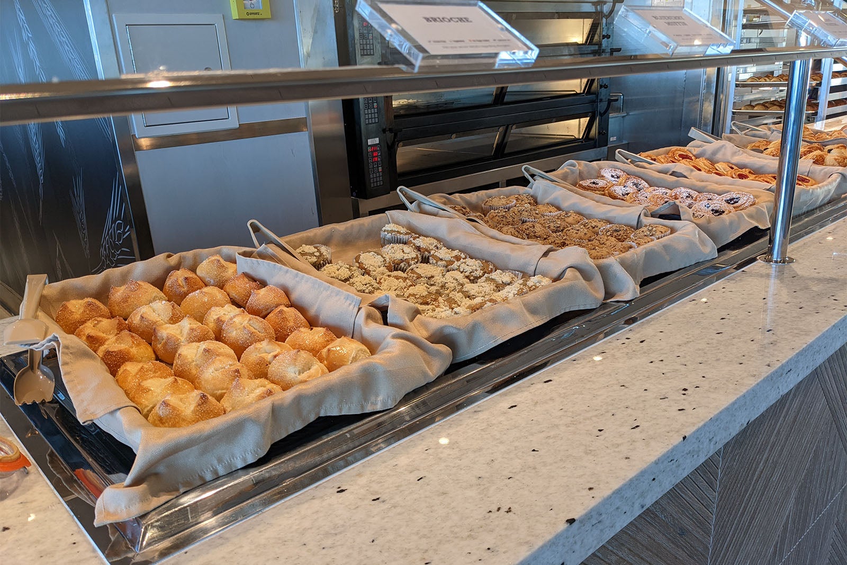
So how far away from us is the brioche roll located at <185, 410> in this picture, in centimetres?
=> Around 96.4cm.
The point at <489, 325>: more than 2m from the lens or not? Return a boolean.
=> False
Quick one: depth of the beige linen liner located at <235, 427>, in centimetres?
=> Around 93.4cm.
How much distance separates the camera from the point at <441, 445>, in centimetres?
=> Around 101.2cm.
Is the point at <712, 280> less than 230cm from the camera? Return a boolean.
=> True
